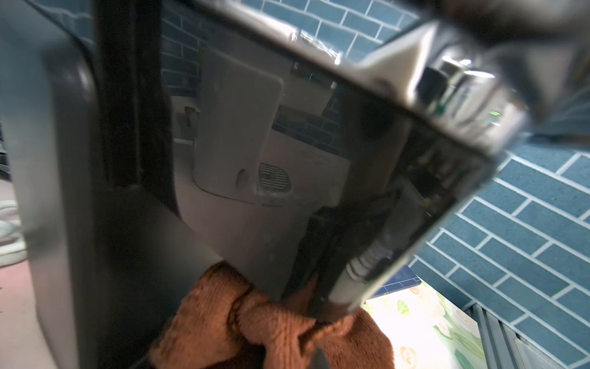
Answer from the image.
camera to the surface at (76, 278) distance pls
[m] 0.075m
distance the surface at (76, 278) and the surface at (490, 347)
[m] 0.533m
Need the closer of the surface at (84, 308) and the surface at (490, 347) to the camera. The surface at (84, 308)
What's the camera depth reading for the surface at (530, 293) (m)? 0.394m
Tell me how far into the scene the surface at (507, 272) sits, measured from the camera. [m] 0.408m
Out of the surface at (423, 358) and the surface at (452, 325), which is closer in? The surface at (423, 358)
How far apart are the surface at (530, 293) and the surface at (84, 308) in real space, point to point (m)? 0.633m
